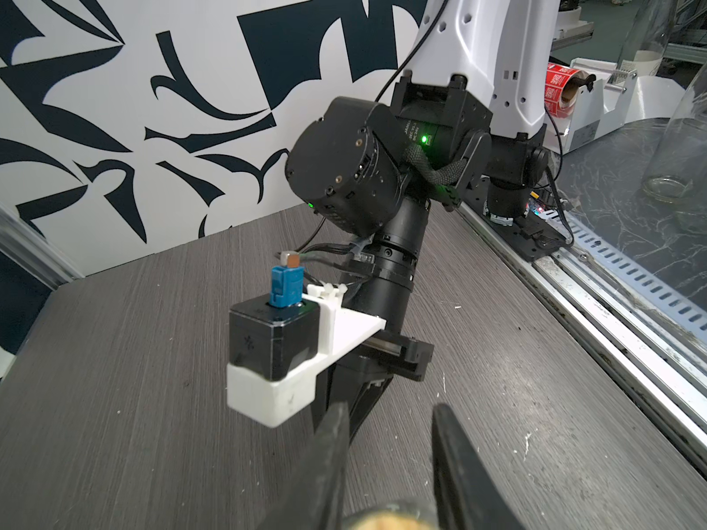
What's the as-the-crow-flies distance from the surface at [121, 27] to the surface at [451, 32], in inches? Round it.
19 inches

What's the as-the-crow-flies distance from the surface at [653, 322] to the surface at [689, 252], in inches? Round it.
6 inches

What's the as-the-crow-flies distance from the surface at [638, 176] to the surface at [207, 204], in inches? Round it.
31 inches

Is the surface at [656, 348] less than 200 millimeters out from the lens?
no

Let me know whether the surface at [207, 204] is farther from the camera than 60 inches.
no

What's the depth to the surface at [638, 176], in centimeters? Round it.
46 centimeters

